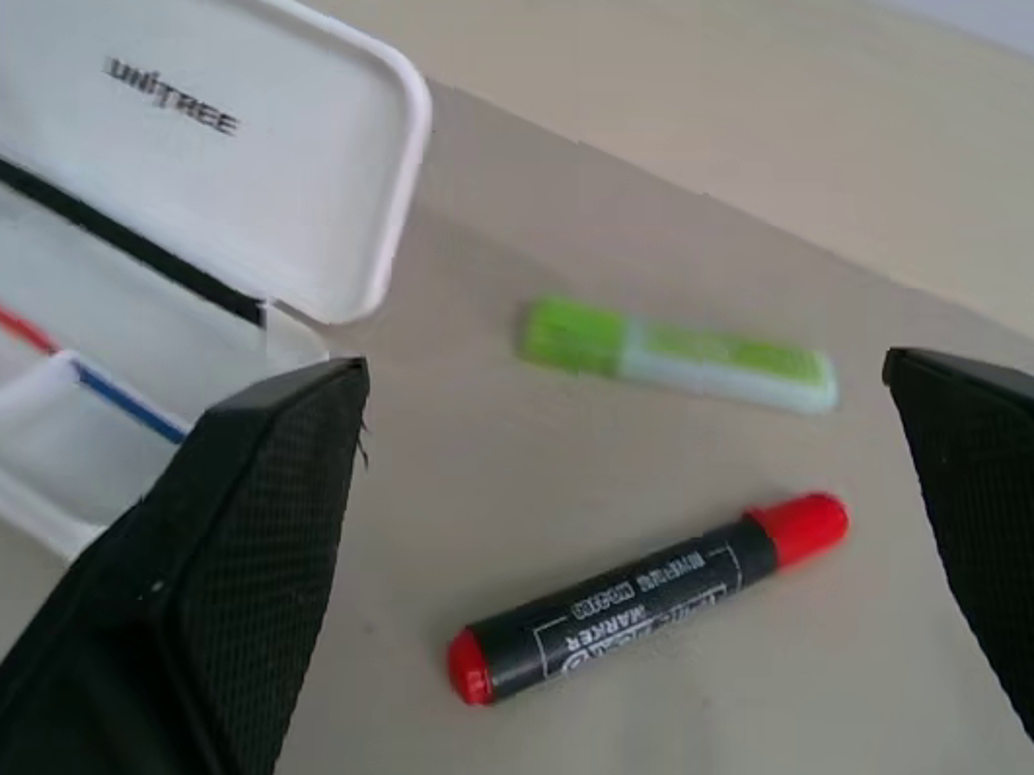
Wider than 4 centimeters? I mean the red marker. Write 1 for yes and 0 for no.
0

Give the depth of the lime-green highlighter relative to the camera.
Estimated at 27.2 centimeters.

